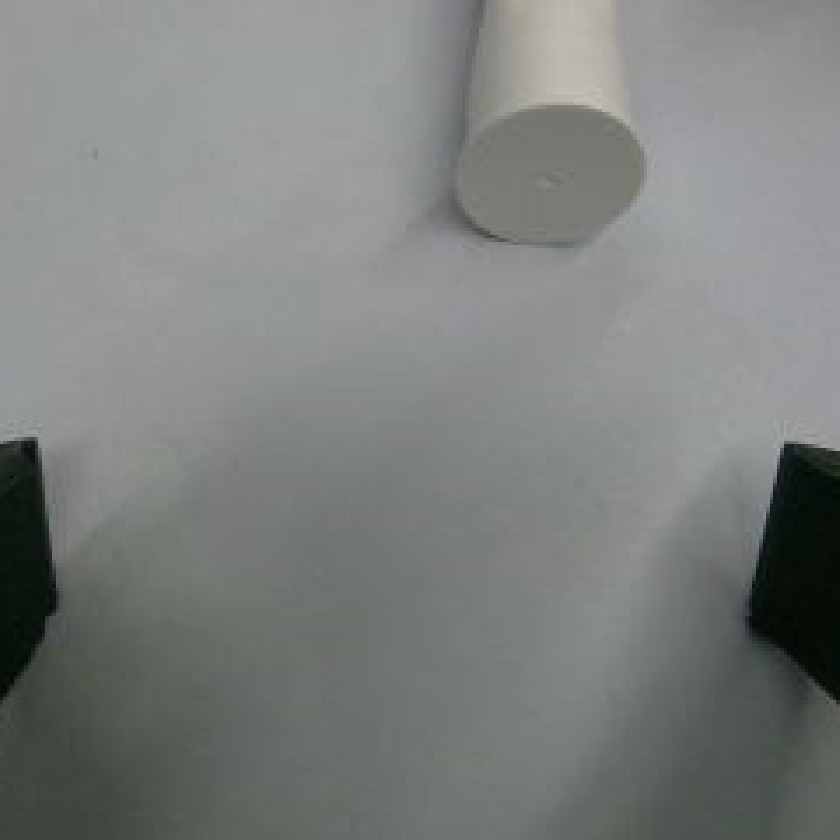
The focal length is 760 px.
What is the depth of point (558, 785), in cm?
9.1
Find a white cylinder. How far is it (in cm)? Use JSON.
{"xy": [551, 176], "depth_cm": 11.1}
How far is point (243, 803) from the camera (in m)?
0.089
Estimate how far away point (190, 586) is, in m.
0.101
